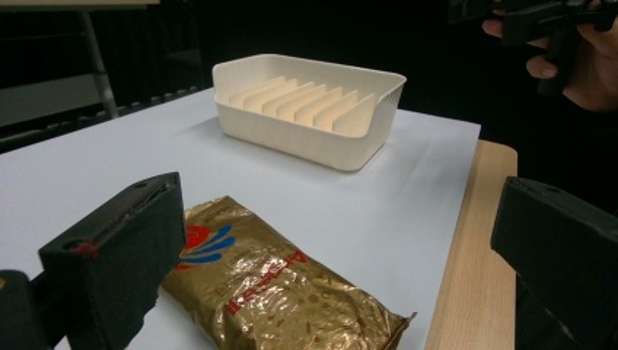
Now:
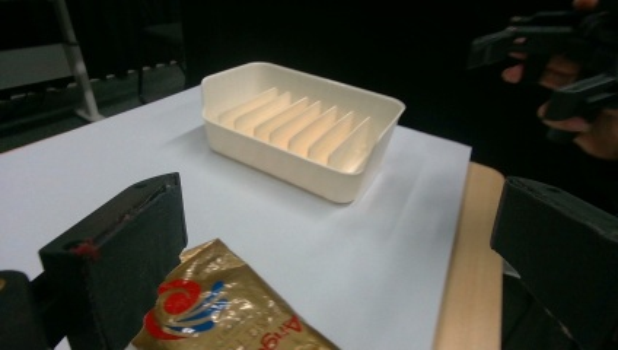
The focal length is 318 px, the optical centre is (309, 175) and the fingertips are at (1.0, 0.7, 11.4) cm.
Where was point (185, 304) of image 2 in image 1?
[195, 241]
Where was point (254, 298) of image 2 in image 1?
[259, 237]
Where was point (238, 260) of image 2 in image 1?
[246, 210]
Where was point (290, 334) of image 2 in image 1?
[294, 264]
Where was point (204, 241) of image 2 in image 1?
[215, 197]
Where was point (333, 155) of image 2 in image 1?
[337, 122]
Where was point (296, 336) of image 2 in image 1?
[300, 265]
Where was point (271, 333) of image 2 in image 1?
[275, 262]
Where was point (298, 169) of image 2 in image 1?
[304, 140]
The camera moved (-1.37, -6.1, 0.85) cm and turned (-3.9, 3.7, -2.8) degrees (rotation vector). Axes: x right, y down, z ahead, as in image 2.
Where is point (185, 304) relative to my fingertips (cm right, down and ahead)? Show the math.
In image 1: (195, 241)
Lens distortion: small
Corrected for the turn = (195, 241) rotated by (3.9, -3.7, 2.8) degrees = (170, 214)
Parallax in y = 214 − 304 = -90 px
Pixels from centre = 214 − 175 = 39 px
Depth = (focal length × move down − pixels from centre × move ahead) / parallax = (318 × (-6.1) − 39 × 0.85) / (-90) = (-1939.8 − 33.15) / (-90) = -1972.95 / (-90) = 21.9 cm
Right of the camera = (x − centre x) × depth / focal length = (185 − 309) × 21.9 / 318 = -8.5 cm
Down from the camera = (y − centre y) × depth / focal length = (304 − 175) × 21.9 / 318 = 8.9 cm
From the fingertips = (right, down, depth) − fingertips = (-8.5, 8.9, 21.9) − (1.0, 0.7, 11.4) = (-9.5, 8.2, 10.5) cm
Between the fingers? no
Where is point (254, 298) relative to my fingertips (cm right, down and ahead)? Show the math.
In image 1: (259, 237)
Lens distortion: small
Corrected for the turn = (259, 237) rotated by (3.9, -3.7, 2.8) degrees = (236, 212)
Parallax in y = 212 − 298 = -86 px
Pixels from centre = 212 − 175 = 37 px
Depth = (focal length × move down − pixels from centre × move ahead) / parallax = (318 × (-6.1) − 37 × 0.85) / (-86) = (-1939.8 − 31.45) / (-86) = -1971.25 / (-86) = 22.9 cm
Right of the camera = (x − centre x) × depth / focal length = (254 − 309) × 22.9 / 318 = -4.0 cm
Down from the camera = (y − centre y) × depth / focal length = (298 − 175) × 22.9 / 318 = 8.9 cm
From the fingertips = (right, down, depth) − fingertips = (-4.0, 8.9, 22.9) − (1.0, 0.7, 11.4) = (-5.0, 8.2, 11.5) cm
Between the fingers? no
